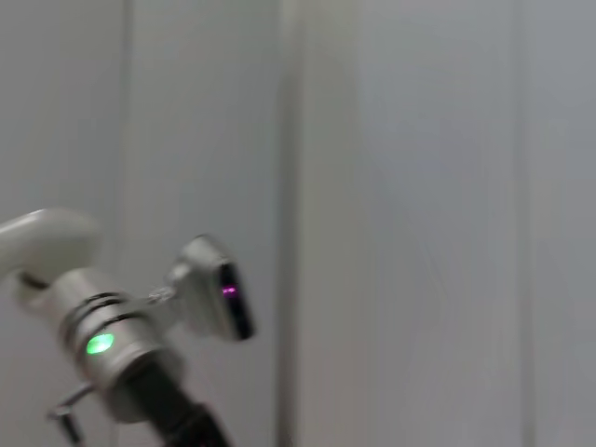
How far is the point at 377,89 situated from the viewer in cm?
83.7

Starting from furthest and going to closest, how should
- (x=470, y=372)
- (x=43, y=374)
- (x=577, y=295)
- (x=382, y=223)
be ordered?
1. (x=43, y=374)
2. (x=382, y=223)
3. (x=470, y=372)
4. (x=577, y=295)

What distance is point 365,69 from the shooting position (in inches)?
34.38

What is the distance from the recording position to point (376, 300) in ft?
2.725

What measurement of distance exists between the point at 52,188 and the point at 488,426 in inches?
42.99

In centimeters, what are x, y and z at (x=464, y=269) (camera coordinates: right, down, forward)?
(18.1, 5.0, 64.2)

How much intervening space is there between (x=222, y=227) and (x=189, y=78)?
370 mm

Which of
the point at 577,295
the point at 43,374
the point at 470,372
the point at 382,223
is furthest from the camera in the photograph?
the point at 43,374

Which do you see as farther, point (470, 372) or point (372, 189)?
point (372, 189)

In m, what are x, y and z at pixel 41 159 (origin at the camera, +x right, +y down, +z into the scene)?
(-0.604, -0.150, 1.306)

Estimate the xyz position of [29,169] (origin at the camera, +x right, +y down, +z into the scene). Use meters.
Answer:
(-0.628, -0.126, 1.299)

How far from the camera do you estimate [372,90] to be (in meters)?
0.853

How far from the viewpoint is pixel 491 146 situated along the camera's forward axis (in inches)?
23.75

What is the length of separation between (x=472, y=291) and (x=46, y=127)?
42.49 inches

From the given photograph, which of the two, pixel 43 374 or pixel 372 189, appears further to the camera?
pixel 43 374

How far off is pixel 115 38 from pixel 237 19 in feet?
0.964

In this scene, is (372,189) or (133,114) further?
(133,114)

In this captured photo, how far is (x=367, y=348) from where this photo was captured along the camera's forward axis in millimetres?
854

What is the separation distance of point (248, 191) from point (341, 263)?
0.503 metres

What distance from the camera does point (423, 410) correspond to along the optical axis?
2.344ft

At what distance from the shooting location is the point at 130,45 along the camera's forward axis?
1.343 meters

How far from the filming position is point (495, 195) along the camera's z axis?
0.595 metres

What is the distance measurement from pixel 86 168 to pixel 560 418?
3.761 feet
